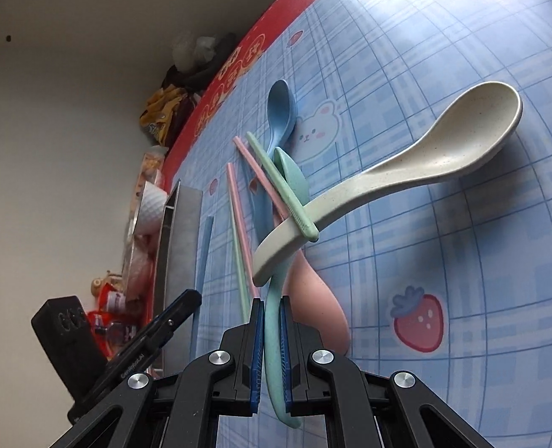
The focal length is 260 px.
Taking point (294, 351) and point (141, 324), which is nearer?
point (294, 351)

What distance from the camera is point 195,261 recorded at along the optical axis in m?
0.334

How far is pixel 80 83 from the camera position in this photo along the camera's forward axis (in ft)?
2.959

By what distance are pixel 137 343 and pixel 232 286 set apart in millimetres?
101

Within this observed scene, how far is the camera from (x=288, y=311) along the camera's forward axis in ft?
0.345

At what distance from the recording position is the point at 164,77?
1.206 m

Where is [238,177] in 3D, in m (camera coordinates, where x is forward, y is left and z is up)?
(0.277, 0.040, 0.051)

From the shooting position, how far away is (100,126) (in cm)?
93.9

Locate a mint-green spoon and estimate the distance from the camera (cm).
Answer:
(274, 323), 10.5 cm

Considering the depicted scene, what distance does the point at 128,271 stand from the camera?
0.606 meters

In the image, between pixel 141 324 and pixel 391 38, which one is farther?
pixel 141 324

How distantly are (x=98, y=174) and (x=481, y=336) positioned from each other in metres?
1.184

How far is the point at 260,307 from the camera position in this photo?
0.359 ft

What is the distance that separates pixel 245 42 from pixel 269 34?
15.0cm

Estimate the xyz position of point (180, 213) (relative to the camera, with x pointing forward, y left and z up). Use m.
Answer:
(0.340, 0.131, 0.016)

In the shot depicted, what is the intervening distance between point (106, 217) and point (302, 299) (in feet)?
3.314

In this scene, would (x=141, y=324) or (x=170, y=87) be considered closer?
(x=141, y=324)

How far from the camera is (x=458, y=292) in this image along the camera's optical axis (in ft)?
0.265
